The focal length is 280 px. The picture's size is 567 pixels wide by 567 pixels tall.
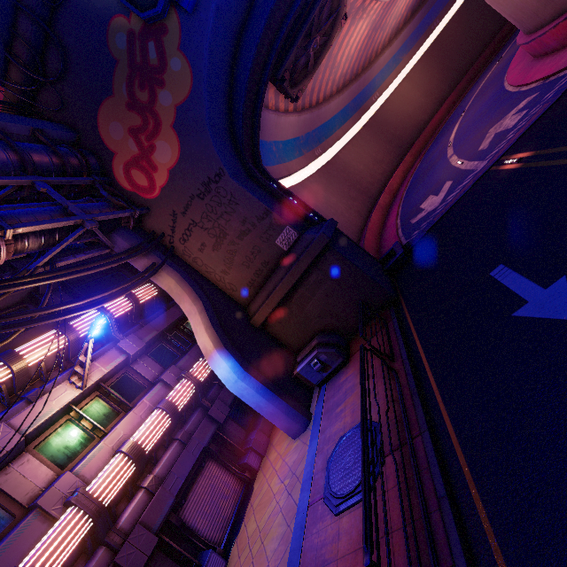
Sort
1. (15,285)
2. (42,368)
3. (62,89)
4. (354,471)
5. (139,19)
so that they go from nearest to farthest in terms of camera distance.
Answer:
(354,471) < (15,285) < (42,368) < (139,19) < (62,89)

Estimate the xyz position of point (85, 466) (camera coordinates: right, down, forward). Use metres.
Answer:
(-5.83, 5.38, 8.34)

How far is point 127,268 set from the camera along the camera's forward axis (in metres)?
16.1

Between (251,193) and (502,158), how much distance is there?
10.7 meters

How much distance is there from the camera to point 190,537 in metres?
8.87

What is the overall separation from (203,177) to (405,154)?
31620mm

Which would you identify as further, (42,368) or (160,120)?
(160,120)

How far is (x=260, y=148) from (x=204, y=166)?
6868mm

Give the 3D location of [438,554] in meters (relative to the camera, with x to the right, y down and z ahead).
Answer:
(2.16, 3.75, 3.93)

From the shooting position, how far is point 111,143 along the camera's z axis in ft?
40.9

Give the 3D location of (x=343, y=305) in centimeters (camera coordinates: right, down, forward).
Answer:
(252, 92, 1196)

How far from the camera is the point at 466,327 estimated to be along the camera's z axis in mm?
6855

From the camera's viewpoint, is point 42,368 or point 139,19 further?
point 139,19

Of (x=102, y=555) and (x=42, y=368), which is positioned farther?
(x=42, y=368)

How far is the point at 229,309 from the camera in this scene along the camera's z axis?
12789 mm

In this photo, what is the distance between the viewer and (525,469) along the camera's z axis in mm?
3902

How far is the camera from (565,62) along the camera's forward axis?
41.9 ft

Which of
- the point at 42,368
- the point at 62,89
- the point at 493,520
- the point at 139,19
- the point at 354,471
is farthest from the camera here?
the point at 62,89

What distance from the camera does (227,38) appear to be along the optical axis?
11.3 metres

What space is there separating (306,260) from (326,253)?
0.87 metres

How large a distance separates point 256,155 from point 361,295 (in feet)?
32.2

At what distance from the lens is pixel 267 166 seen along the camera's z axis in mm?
18078

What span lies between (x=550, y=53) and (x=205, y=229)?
834 inches
